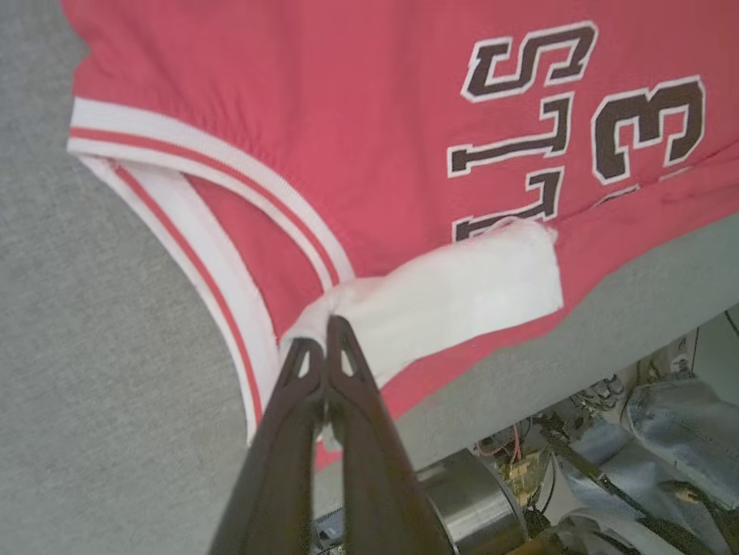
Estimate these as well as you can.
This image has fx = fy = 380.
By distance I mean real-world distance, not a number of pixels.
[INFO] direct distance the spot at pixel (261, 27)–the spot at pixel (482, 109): 0.094 metres
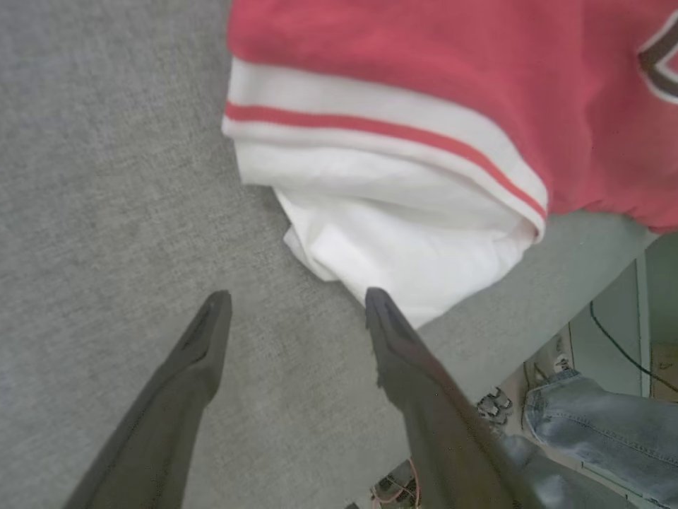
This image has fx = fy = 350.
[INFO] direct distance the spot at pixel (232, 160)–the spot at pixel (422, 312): 0.091 metres
